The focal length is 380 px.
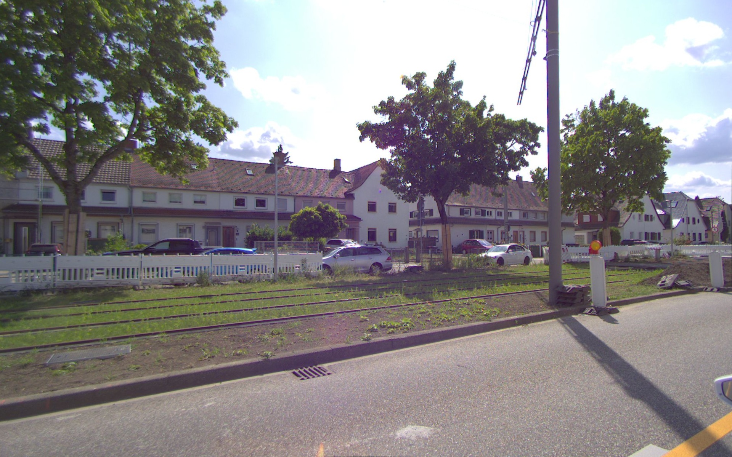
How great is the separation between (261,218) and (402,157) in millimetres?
16554

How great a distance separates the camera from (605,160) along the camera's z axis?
25.4 m

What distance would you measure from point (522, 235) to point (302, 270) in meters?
42.5

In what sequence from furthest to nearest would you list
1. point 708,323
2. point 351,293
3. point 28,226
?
point 28,226 > point 351,293 > point 708,323

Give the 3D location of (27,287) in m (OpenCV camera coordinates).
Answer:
(-9.62, 1.53, 10.58)

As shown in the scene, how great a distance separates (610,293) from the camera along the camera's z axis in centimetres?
946

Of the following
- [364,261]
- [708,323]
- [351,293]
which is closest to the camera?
[708,323]

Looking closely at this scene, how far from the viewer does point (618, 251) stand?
28707 mm

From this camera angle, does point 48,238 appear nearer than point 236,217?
Yes

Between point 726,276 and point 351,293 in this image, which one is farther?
point 726,276

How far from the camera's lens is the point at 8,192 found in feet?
79.4

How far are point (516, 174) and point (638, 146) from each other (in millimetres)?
30555

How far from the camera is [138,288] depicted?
36.9ft

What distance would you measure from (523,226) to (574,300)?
45338 mm

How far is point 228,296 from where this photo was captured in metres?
9.77

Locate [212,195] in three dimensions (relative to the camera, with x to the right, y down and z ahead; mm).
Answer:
(-12755, -2822, 30702)

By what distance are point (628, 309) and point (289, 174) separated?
106 ft

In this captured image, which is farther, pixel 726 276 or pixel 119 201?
pixel 119 201

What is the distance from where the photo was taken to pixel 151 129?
15780 mm

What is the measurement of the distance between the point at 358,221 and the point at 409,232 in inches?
535

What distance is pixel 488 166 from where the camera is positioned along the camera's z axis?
18.2 metres

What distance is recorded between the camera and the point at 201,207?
30096mm

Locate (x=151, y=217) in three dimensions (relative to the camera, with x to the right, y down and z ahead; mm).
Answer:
(-16411, -1010, 28311)
